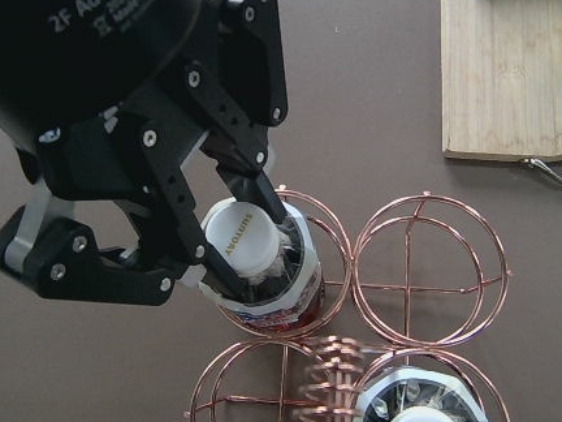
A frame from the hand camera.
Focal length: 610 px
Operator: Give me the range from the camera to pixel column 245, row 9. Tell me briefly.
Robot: Maybe 22.4 cm.
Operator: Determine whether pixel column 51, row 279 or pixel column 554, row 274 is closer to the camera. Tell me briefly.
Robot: Pixel column 51, row 279, it seems.
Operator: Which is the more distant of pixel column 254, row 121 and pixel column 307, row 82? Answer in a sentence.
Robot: I think pixel column 307, row 82.
